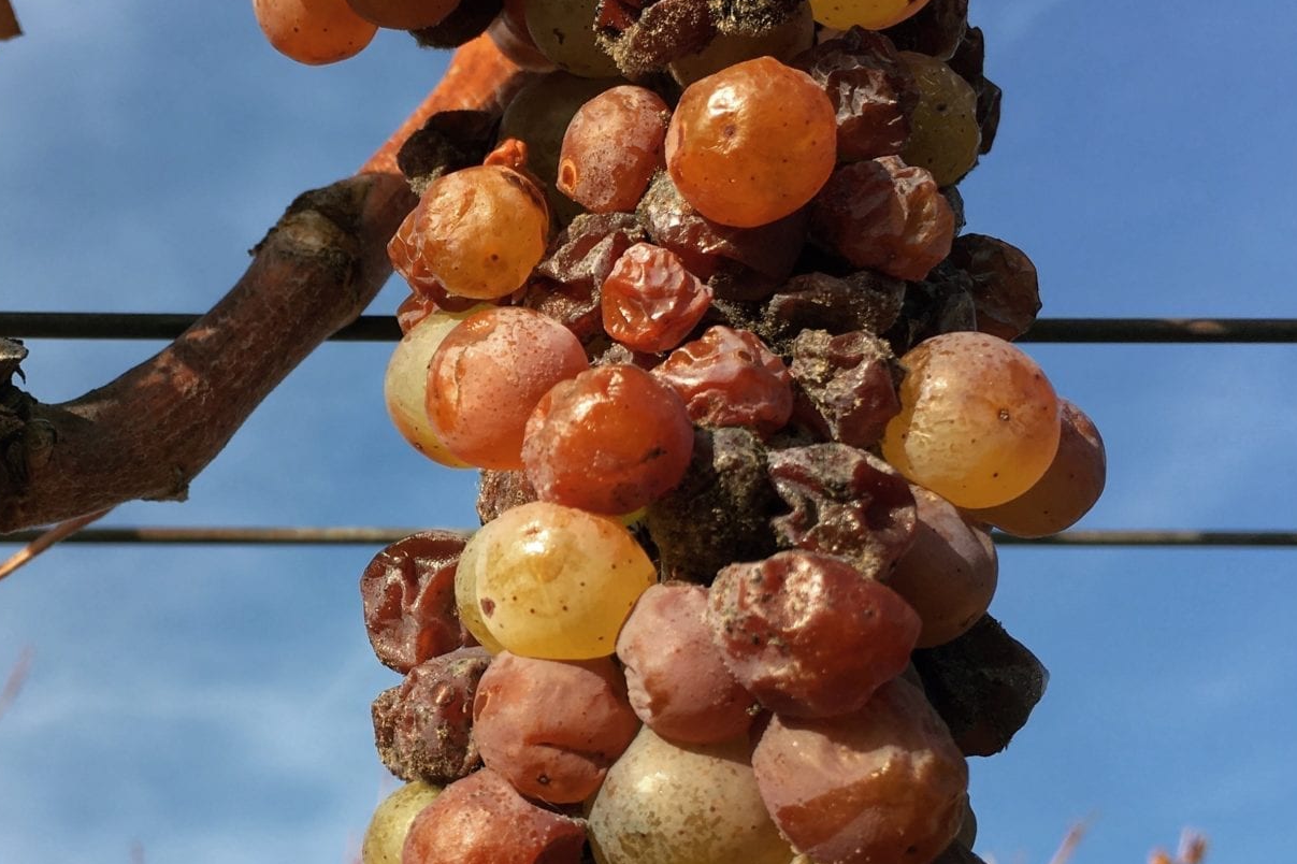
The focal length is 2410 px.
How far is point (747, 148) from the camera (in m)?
0.167
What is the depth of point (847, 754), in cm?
15.4
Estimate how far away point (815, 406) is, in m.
0.170
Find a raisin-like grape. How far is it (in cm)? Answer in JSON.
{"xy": [811, 632], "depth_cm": 15.1}
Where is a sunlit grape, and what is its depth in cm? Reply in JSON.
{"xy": [864, 783], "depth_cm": 15.3}
